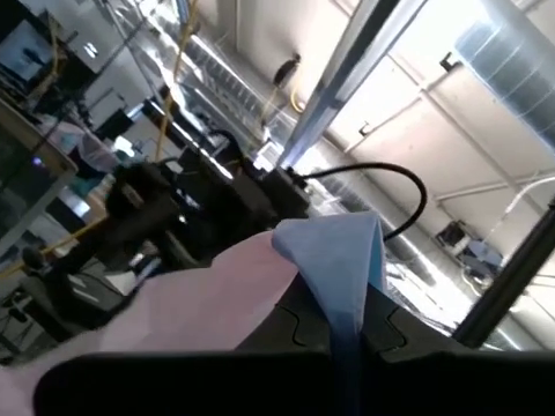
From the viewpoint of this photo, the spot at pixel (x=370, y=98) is 353.2 centimetres away.
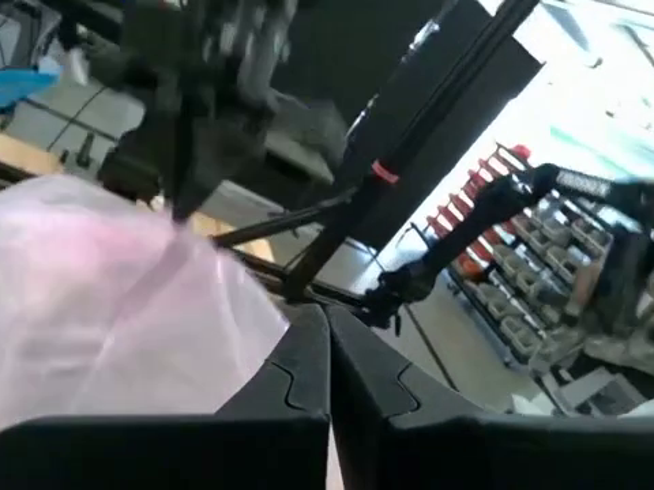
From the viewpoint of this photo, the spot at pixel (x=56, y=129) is 212.0 centimetres away.
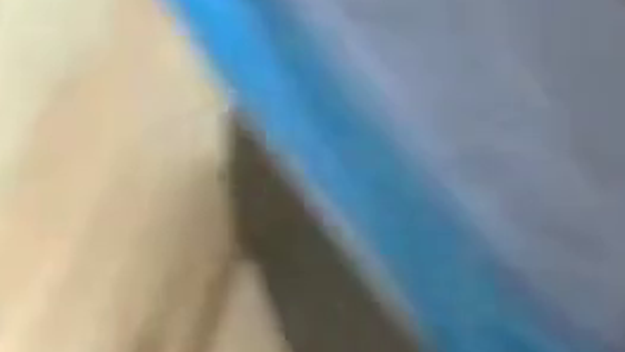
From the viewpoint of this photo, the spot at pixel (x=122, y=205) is 27.4 centimetres away.
